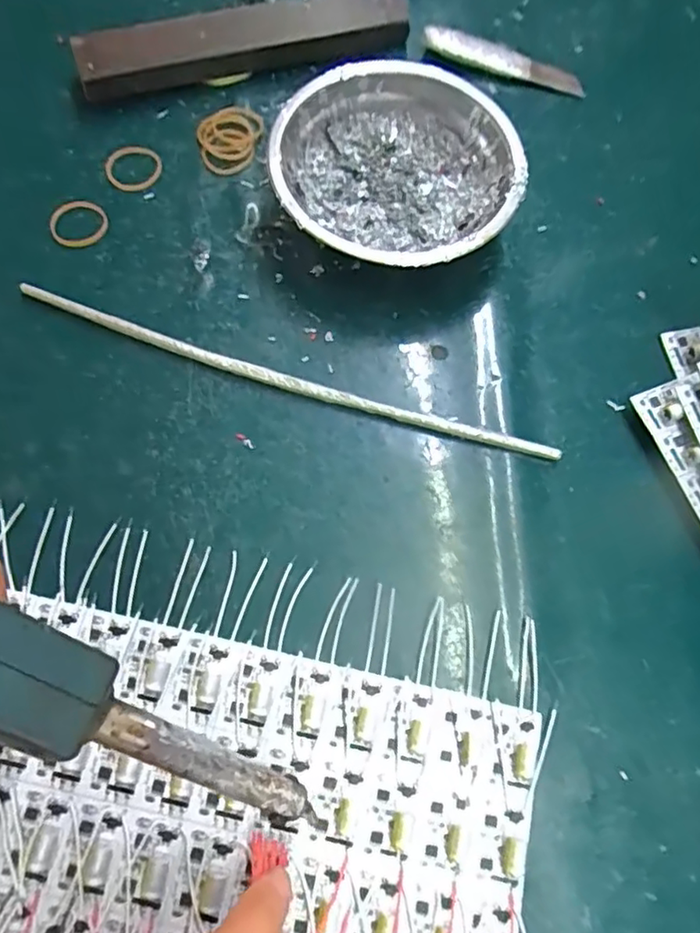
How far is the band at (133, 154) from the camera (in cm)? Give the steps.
Edges: (103, 169), (162, 169)
Actual span across the line of sight ≈ 3.3 cm
Span in pixels = 162 − 103 = 59 px
Focal length ≈ 610 px
Depth = focal length × actual span ÷ span in pixels = 610 × 3.3 ÷ 59 = 34.1 cm
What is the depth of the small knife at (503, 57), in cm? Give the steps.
Edges: (422, 34), (583, 88)
Actual span across the line of sight ≈ 10.6 cm
Span in pixels = √((583 − 422)² + (88 − 34)²) = 170 px
Depth = focal length × actual span ÷ span in pixels = 610 × 10.6 ÷ 170 = 38.0 cm
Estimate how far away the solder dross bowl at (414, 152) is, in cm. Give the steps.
Edges: (267, 164), (527, 164)
Actual span across the line of sight ≈ 13.7 cm
Span in pixels = 527 − 267 = 260 px
Depth = focal length × actual span ÷ span in pixels = 610 × 13.7 ÷ 260 = 32.1 cm
